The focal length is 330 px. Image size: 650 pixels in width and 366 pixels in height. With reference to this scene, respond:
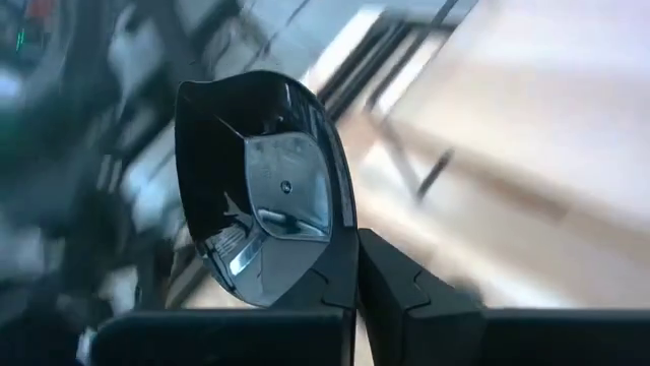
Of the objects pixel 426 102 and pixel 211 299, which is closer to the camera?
pixel 426 102

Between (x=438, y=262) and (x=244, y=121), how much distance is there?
1.063 feet

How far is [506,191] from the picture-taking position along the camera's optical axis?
0.384 meters

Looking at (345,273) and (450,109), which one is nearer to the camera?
(345,273)

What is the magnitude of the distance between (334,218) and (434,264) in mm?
304

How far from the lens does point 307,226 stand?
12.6 centimetres

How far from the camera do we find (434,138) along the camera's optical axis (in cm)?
28.9

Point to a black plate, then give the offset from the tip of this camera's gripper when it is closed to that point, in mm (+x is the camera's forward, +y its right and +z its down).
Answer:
[270, 203], offset (22, -32, -11)

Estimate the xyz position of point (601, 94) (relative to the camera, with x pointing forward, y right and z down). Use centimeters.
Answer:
(23.4, 19.8, -6.5)

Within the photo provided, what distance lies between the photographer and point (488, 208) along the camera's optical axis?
15.12 inches

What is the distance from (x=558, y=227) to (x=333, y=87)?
42.4 cm

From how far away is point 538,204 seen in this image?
1.178 ft

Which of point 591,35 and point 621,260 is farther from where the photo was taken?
point 621,260

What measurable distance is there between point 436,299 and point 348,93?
56.8 centimetres

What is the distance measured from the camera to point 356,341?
0.387 metres

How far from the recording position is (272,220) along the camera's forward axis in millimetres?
132

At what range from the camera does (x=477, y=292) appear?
348mm

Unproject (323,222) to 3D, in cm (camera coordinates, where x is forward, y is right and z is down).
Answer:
(12.3, -0.1, 1.4)
